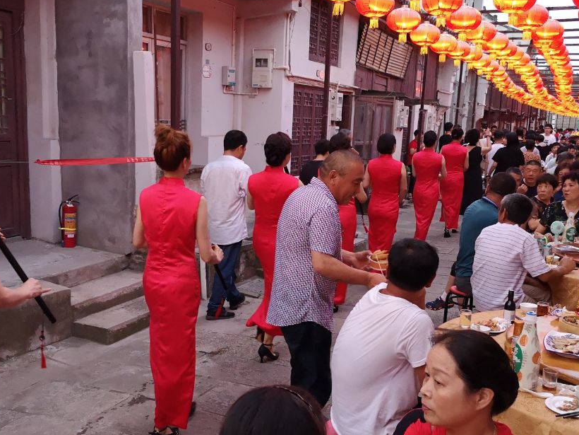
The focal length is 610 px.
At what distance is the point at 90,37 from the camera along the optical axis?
6.90 metres

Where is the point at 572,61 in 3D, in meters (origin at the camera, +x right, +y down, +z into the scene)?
(12.56, -6.91, 27.98)

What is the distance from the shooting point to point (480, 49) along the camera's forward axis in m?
14.8

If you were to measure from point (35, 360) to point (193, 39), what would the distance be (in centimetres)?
653

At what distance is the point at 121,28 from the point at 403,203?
10.8 metres

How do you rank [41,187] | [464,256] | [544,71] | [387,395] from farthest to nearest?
1. [544,71]
2. [41,187]
3. [464,256]
4. [387,395]

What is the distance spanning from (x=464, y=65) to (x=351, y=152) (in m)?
22.8

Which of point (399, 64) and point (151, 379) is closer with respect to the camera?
point (151, 379)

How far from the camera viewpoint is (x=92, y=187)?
23.4ft

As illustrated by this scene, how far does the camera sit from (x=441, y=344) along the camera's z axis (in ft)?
6.69

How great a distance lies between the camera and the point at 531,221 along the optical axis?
6720 millimetres

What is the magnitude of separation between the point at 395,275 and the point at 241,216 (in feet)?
12.8

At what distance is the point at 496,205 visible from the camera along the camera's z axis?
20.1 feet

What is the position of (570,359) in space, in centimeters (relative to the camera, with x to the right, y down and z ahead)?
(152, 77, 334)

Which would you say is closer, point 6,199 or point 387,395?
point 387,395

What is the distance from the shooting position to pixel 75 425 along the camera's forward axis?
4.22m

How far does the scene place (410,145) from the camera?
18.0 metres

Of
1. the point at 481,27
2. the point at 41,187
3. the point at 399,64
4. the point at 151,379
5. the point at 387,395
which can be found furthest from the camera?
the point at 399,64

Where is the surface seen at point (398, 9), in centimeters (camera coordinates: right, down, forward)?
(182, -347, 1050)

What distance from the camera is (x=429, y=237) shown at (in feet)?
39.7

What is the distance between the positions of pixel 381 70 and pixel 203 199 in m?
14.0

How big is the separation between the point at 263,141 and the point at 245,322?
5.61 m

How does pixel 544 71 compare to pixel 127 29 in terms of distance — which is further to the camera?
pixel 544 71
